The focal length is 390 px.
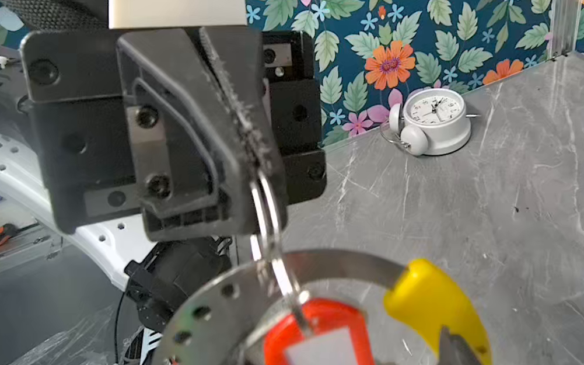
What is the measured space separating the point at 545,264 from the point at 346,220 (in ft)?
0.86

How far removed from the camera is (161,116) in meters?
0.12

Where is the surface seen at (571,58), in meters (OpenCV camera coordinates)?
(0.553, -0.227, 0.686)

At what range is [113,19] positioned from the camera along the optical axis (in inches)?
5.51

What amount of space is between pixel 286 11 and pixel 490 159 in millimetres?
399

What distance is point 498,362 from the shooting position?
0.39 metres

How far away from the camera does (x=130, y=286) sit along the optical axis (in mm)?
419

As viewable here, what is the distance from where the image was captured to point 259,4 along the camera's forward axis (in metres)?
0.62

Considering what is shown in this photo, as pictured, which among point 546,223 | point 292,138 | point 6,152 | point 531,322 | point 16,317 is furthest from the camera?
point 16,317

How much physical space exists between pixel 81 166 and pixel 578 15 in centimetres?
90.0

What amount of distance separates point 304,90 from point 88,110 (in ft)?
0.27

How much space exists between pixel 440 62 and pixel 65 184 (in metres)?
0.74

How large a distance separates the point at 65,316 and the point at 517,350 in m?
0.58

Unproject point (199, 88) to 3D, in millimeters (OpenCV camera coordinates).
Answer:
(-25, -26, 114)

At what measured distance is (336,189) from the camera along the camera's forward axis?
635mm

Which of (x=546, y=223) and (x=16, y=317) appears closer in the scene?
(x=546, y=223)

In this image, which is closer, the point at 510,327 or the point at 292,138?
the point at 292,138

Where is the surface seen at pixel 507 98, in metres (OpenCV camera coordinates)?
(0.397, -0.144, 0.661)

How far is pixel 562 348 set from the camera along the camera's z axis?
1.246 feet

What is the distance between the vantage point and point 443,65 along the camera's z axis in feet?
2.45

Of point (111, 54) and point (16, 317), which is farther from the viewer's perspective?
point (16, 317)

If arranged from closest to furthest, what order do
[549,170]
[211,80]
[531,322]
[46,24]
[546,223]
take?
[211,80] < [46,24] < [531,322] < [546,223] < [549,170]

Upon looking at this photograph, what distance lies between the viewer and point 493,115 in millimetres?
643
